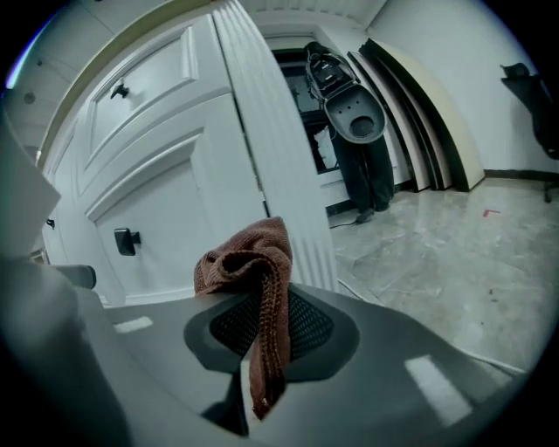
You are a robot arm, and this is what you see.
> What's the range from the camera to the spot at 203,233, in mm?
about 110 mm
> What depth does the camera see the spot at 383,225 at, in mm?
about 622 mm
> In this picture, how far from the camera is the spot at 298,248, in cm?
about 11.7 cm
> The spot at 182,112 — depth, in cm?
about 8.6 cm
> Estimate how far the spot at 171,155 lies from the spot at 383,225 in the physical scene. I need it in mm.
about 867 mm
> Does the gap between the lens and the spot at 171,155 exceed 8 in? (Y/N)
N
